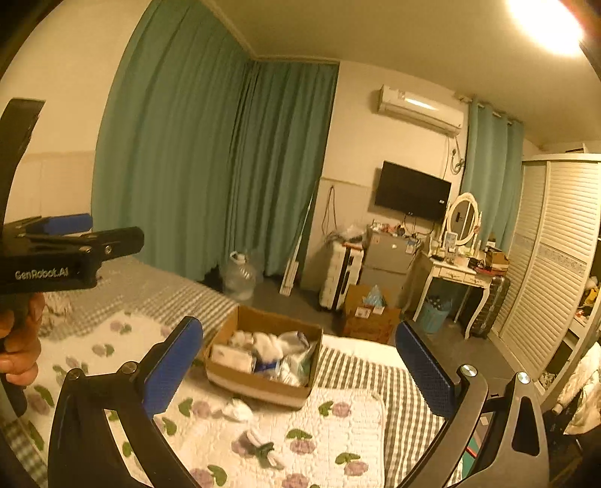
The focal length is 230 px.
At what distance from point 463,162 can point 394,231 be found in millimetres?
1117

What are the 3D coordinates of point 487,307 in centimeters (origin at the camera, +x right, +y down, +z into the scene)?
(182.9, 54.5, 165.4)

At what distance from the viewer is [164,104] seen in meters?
1.071

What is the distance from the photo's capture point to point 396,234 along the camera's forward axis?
185.7 cm

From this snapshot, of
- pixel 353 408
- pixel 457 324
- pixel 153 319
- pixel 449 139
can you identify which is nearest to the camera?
pixel 353 408

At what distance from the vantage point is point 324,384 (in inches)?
19.56

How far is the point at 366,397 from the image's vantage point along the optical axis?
0.449 meters

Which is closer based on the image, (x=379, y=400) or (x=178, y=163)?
(x=379, y=400)

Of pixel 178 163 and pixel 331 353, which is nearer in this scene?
pixel 331 353

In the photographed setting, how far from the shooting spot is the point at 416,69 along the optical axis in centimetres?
150.8

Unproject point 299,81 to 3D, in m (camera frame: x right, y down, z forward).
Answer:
(-0.008, -1.760, 1.932)

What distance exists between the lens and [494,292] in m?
1.603

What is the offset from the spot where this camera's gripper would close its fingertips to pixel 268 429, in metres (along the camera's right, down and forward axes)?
(-0.065, 0.325, 0.235)

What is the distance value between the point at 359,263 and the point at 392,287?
1.255 feet

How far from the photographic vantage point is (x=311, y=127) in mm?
2052

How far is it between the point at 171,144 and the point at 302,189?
1.329 metres

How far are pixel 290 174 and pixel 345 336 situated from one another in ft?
5.233

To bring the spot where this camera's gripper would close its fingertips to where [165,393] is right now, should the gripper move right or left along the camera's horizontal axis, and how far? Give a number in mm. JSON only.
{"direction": "left", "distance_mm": 55}

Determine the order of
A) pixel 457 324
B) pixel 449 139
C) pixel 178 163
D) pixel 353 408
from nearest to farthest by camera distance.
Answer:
pixel 353 408, pixel 178 163, pixel 449 139, pixel 457 324

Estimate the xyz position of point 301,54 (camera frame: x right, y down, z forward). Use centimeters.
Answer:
(1.2, -207.6, 177.9)

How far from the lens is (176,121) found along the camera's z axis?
48.93 inches

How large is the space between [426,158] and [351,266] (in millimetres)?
1304

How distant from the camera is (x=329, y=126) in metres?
2.009

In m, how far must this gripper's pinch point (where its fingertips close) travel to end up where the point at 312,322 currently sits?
1.841

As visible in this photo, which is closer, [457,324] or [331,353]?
[331,353]

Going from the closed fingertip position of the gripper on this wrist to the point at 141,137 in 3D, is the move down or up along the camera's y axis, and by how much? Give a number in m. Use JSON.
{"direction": "up", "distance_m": 0.708}

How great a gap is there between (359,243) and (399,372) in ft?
4.638
